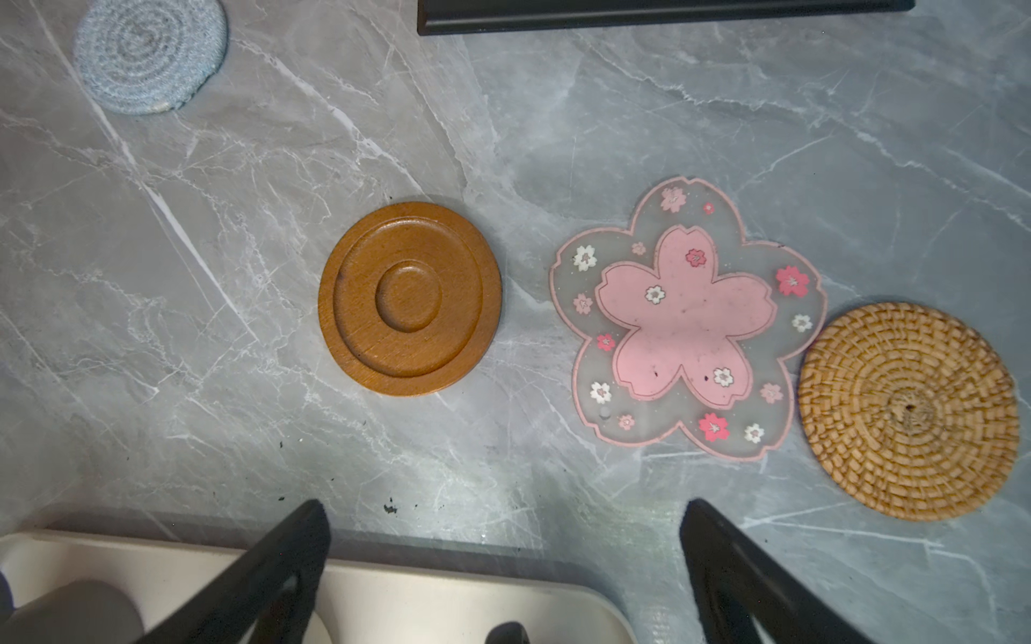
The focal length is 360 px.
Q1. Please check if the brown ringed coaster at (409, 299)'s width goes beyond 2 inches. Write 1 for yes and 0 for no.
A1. 1

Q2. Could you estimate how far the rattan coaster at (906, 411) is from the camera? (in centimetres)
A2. Roughly 19.4 centimetres

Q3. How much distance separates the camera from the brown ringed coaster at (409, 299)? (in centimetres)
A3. Roughly 21.9 centimetres

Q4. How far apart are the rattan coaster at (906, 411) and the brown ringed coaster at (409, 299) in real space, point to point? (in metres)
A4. Roughly 0.280 metres

